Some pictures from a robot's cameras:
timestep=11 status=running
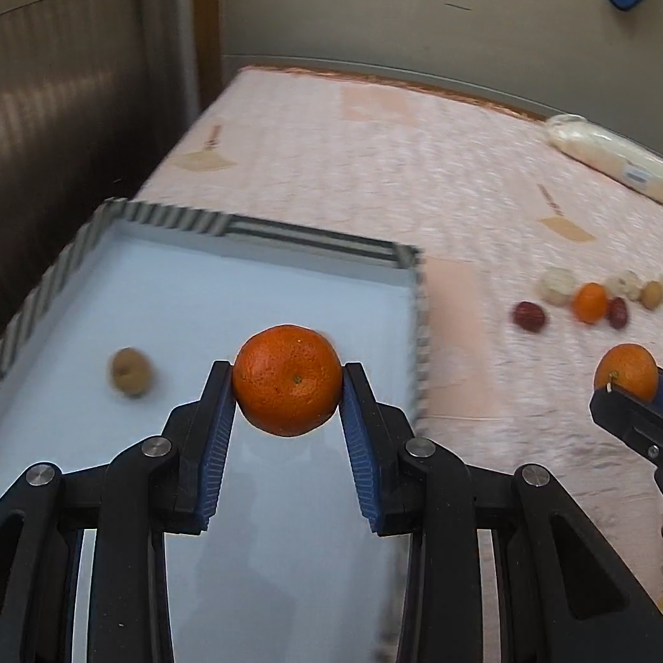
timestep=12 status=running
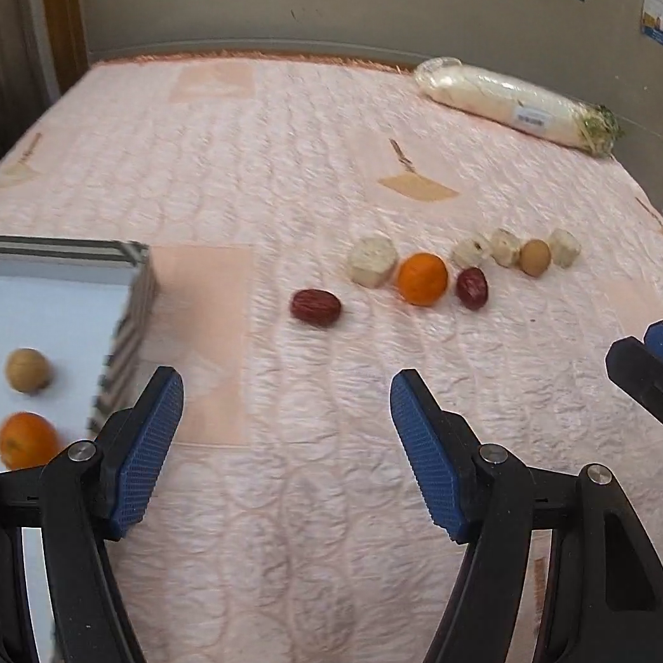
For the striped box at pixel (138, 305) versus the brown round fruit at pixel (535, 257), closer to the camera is the striped box.
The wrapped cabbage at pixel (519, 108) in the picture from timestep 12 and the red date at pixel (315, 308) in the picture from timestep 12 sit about 413 mm from each other.
